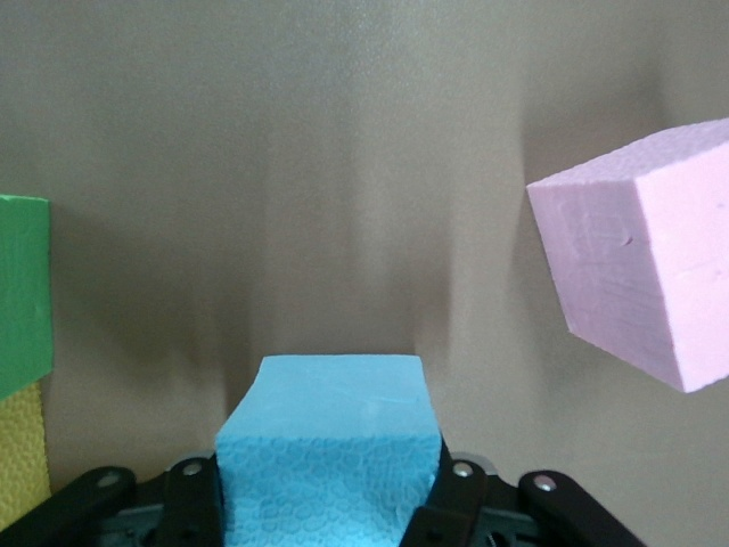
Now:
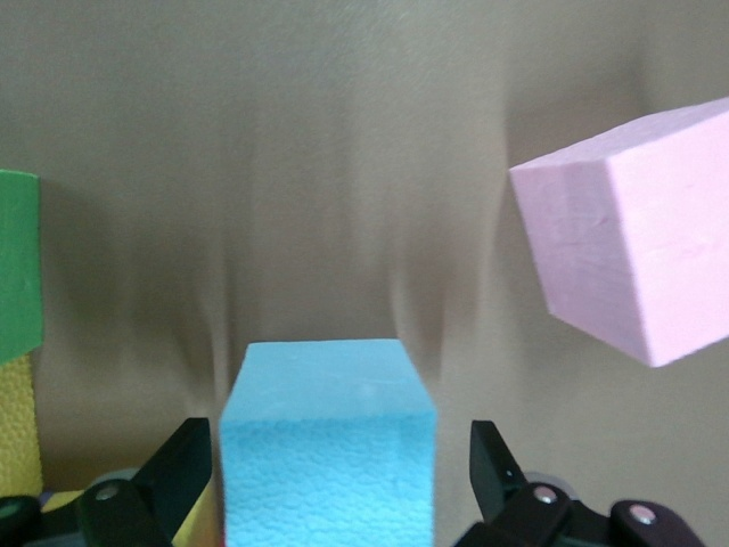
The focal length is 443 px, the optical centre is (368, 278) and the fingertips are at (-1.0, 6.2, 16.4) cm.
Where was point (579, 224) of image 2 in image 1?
[602, 244]
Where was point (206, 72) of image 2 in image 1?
[218, 93]
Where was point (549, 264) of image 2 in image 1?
[570, 283]
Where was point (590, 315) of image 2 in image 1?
[614, 336]
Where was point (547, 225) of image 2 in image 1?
[567, 243]
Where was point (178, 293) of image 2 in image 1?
[190, 314]
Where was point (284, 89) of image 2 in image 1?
[297, 108]
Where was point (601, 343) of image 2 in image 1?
[625, 364]
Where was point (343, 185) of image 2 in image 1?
[357, 204]
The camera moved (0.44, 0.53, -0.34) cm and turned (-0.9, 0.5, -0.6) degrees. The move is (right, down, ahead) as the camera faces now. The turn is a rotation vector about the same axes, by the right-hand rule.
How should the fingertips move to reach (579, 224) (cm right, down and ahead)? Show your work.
In image 1: (602, 244)
Lens distortion: small
With the camera's turn undone = (602, 244) rotated by (0.9, -0.5, 0.6) degrees = (598, 240)
Shift in x = 598 - 579 = 19 px
Pixels from centre = 598 - 368 = 230 px
Depth = (focal length * move right - pixels from centre * move ahead) / shift = (443 * 0.44 - 230 * (-0.34)) / 19 = (194.92 - (-78.2)) / 19 = 273.12 / 19 = 14.4 cm
Right of the camera = (x - centre x) * depth / focal length = (579 - 368) * 14.4 / 443 = 6.9 cm
Down from the camera = (y - centre y) * depth / focal length = (224 - 278) * 14.4 / 443 = -1.8 cm
Offset = (right, down, depth) - fingertips = (6.9, -1.8, 14.4) - (-1.0, 6.2, 16.4) = (7.9, -8.0, -2.0) cm
Between the fingers? no
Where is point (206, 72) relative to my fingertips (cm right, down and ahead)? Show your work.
In image 1: (218, 93)
Lens distortion: small, but there's too little parallax to triangulate reliably
Depth: about 15.1 cm
Right of the camera = (x - centre x) * depth / focal length = (206 - 368) * 15.1 / 443 = -5.5 cm
Down from the camera = (y - centre y) * depth / focal length = (72 - 278) * 15.1 / 443 = -7.0 cm
Offset = (right, down, depth) - fingertips = (-5.5, -7.0, 15.1) - (-1.0, 6.2, 16.4) = (-4.5, -13.2, -1.3) cm
Between the fingers? no
